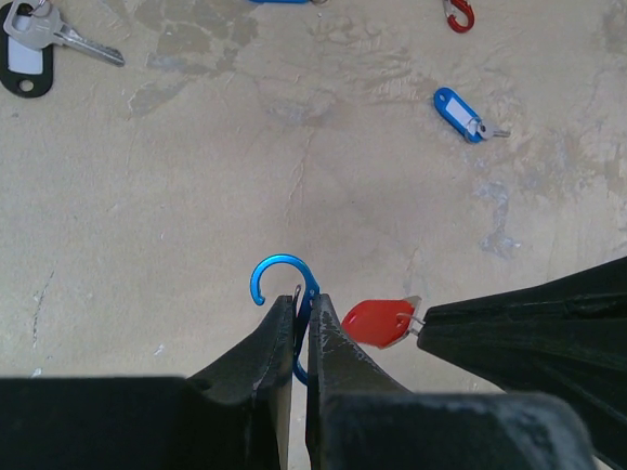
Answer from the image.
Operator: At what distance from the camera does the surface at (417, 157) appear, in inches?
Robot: 11.2 inches
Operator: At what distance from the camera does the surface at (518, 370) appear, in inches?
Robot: 4.9 inches
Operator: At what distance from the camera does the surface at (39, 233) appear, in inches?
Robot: 8.2 inches
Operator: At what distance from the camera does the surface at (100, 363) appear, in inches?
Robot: 8.3 inches
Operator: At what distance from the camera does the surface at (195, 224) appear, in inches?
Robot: 9.2 inches
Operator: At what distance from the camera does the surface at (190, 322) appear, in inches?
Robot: 8.9 inches
